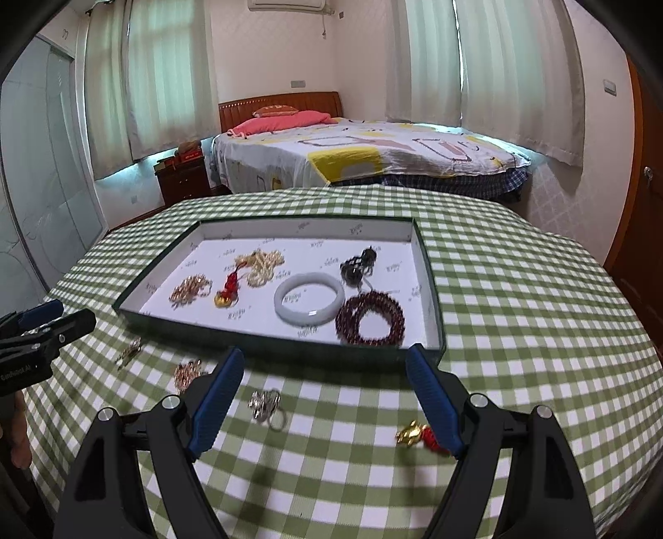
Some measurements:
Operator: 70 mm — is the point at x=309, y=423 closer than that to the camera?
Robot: no
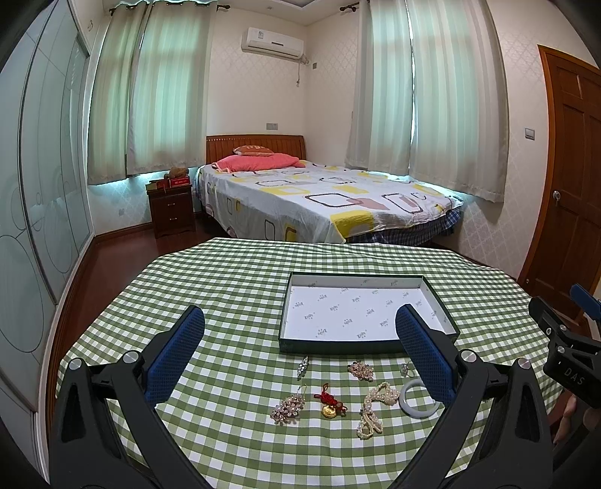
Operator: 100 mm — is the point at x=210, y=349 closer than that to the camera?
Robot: no
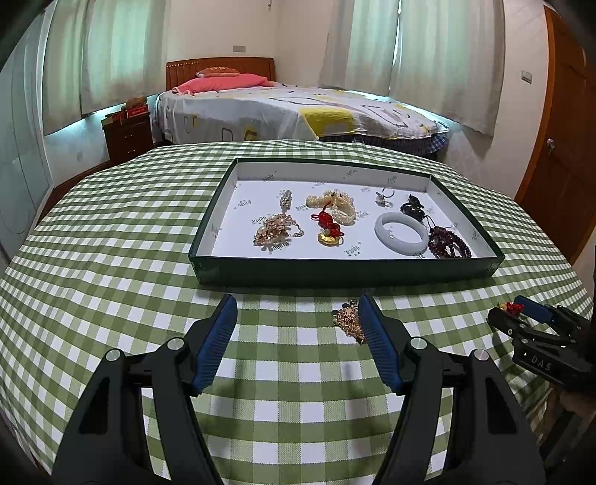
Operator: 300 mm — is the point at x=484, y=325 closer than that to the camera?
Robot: yes
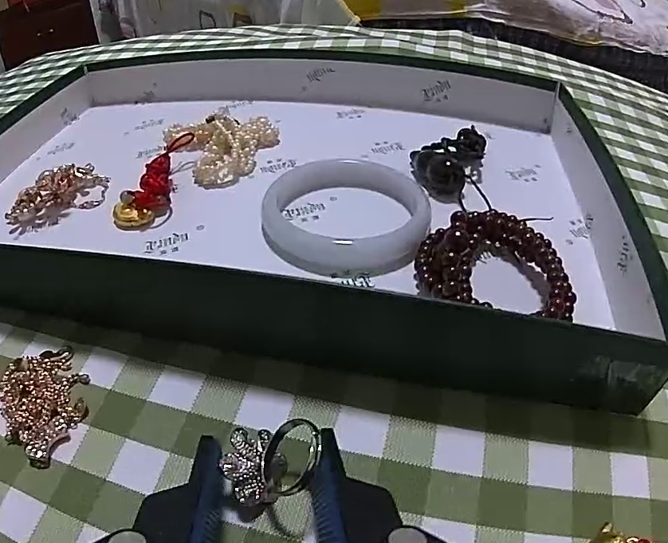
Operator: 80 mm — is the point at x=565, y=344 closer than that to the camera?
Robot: no
